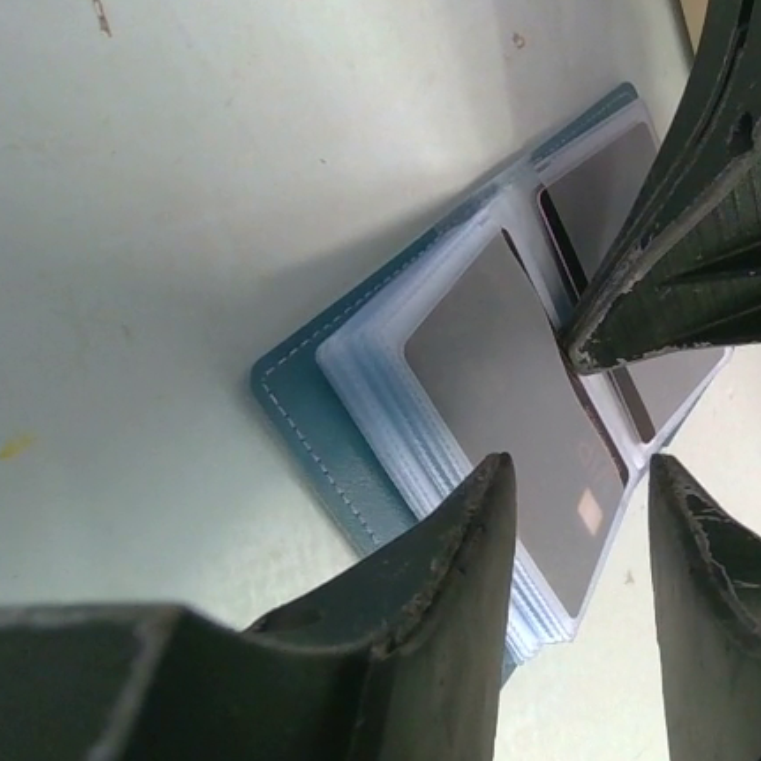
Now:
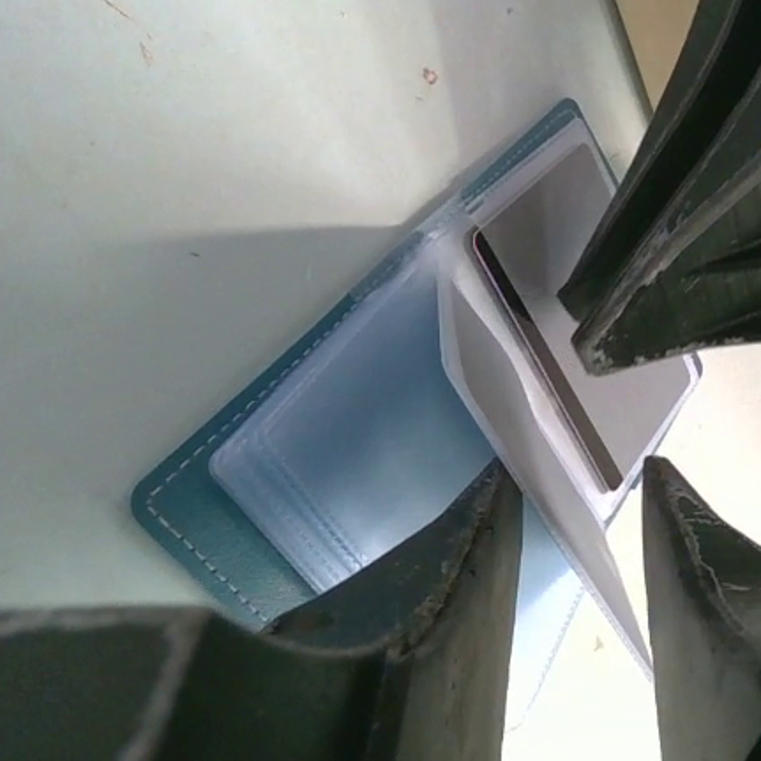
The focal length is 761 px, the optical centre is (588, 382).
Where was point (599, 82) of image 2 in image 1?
[657, 69]
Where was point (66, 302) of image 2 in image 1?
[222, 183]
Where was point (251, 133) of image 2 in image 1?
[374, 67]
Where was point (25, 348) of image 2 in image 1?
[190, 215]
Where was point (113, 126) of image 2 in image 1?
[270, 43]
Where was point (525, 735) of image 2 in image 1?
[560, 647]
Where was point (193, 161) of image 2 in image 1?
[327, 83]
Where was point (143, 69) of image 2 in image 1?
[296, 1]
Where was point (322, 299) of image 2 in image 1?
[419, 217]
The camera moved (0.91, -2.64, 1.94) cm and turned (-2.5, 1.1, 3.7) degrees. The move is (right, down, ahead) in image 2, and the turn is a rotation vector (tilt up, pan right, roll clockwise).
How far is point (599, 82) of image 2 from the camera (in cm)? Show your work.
In image 1: (657, 69)
Lens distortion: small
Corrected for the turn = (657, 69) rotated by (2.5, -1.1, -3.7) degrees = (622, 26)
Shift in y = 26 - 82 = -56 px
Pixels from centre = 26 - 382 = -356 px
Depth = (focal length * move down - pixels from centre * move ahead) / shift = (761 * (-2.64) - (-356) * 1.94) / (-56) = (-2009.04 - (-690.64)) / (-56) = -1318.4 / (-56) = 23.5 cm
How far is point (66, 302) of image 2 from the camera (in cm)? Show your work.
In image 1: (222, 183)
Lens distortion: small
Corrected for the turn = (222, 183) rotated by (2.5, -1.1, -3.7) degrees = (186, 170)
Shift in y = 170 - 302 = -132 px
Pixels from centre = 170 - 382 = -212 px
Depth = (focal length * move down - pixels from centre * move ahead) / shift = (761 * (-2.64) - (-212) * 1.94) / (-132) = (-2009.04 - (-411.28)) / (-132) = -1597.76 / (-132) = 12.1 cm
